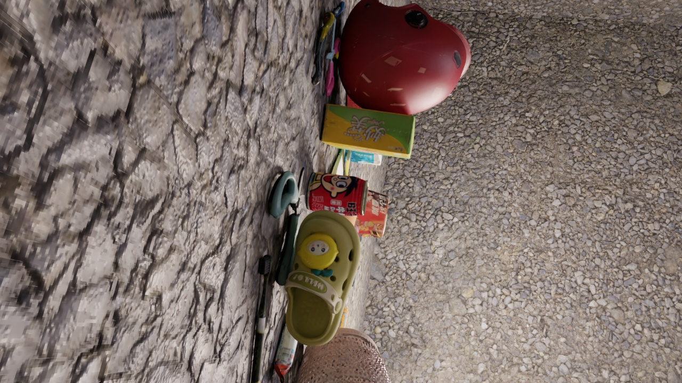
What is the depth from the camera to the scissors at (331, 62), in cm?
79.9
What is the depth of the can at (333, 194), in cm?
81.4
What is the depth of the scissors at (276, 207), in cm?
65.8
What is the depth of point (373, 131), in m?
0.893
